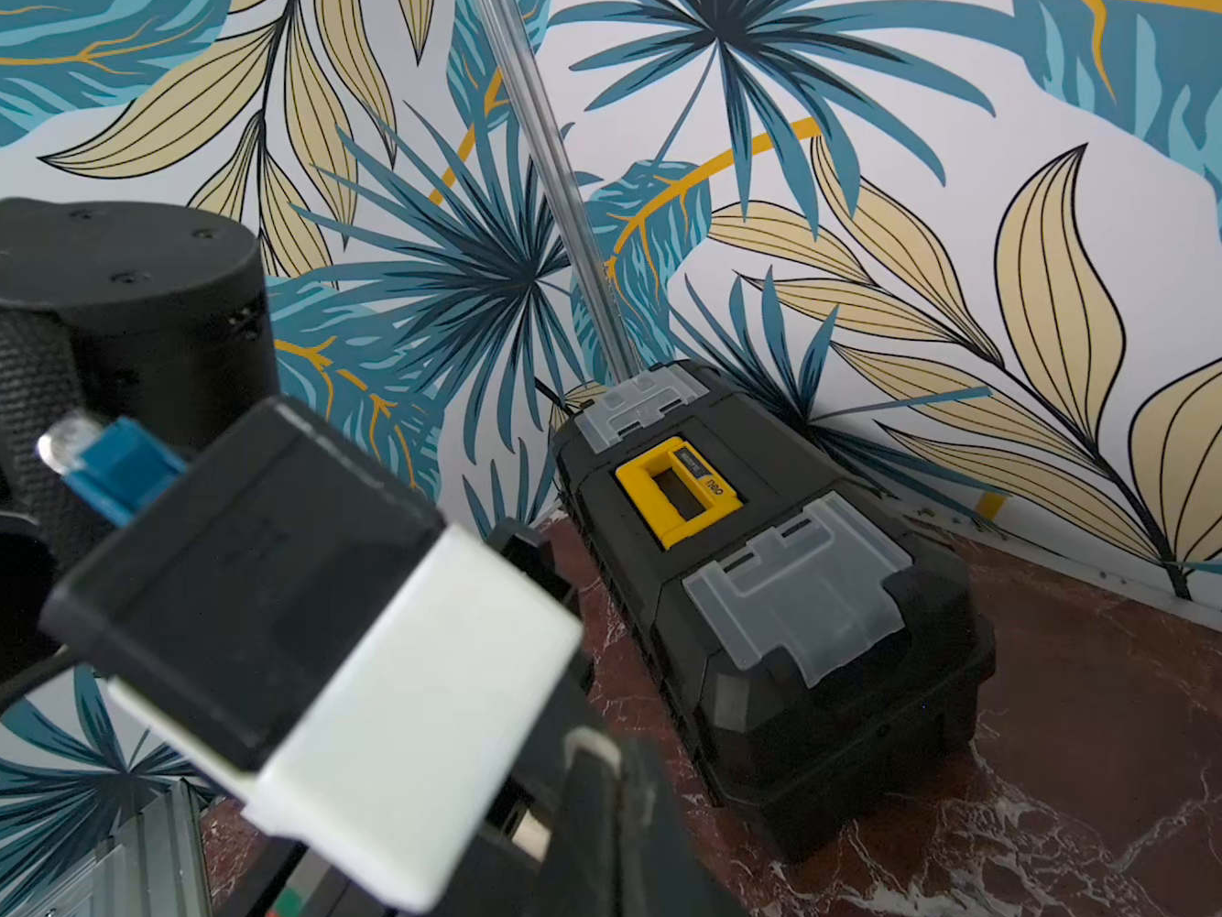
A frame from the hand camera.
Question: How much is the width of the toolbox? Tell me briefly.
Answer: 20.3 centimeters, roughly.

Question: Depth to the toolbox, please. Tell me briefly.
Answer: I'd estimate 37.1 centimeters.

